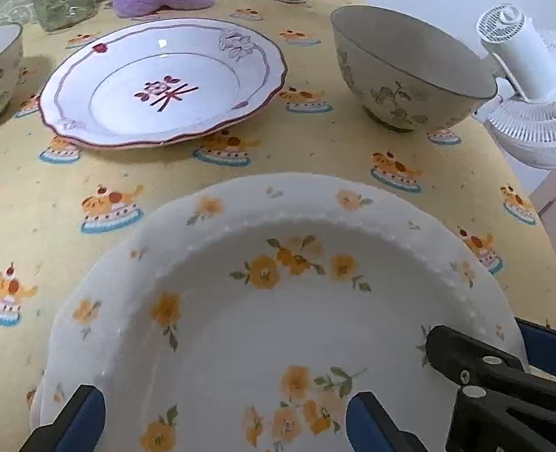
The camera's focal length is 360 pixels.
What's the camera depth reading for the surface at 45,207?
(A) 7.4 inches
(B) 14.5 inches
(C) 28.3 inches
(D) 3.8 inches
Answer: A
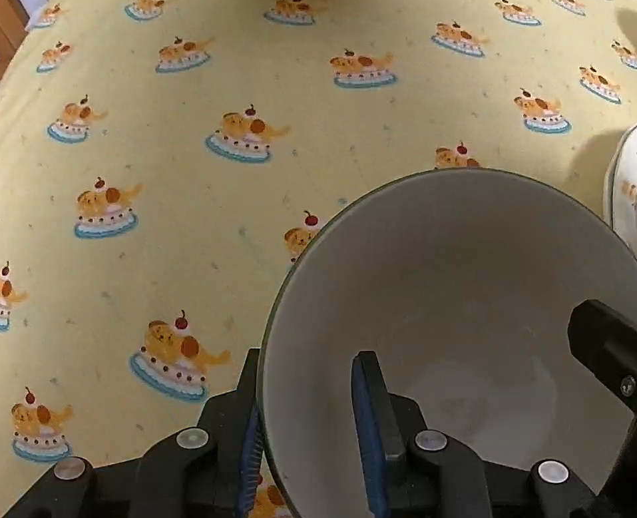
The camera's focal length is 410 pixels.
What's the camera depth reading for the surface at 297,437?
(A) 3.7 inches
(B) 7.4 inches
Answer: A
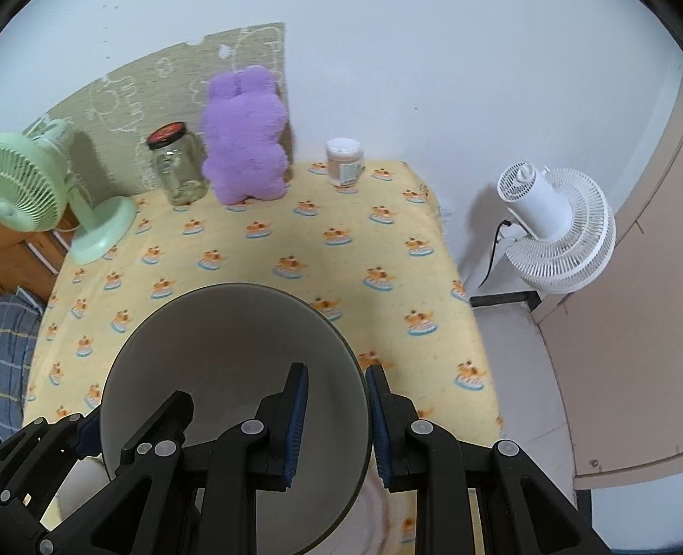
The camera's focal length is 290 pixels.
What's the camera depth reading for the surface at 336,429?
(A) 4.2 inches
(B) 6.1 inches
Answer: A
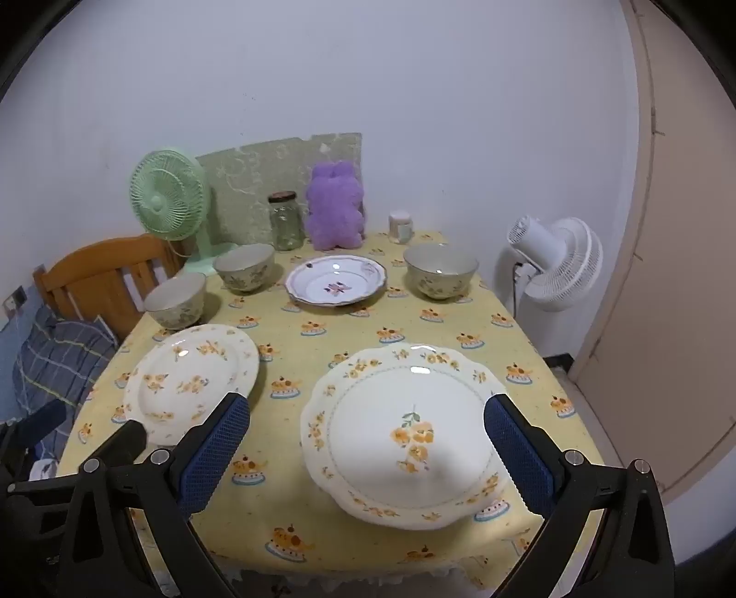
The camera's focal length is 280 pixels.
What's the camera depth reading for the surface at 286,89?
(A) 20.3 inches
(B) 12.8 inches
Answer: A
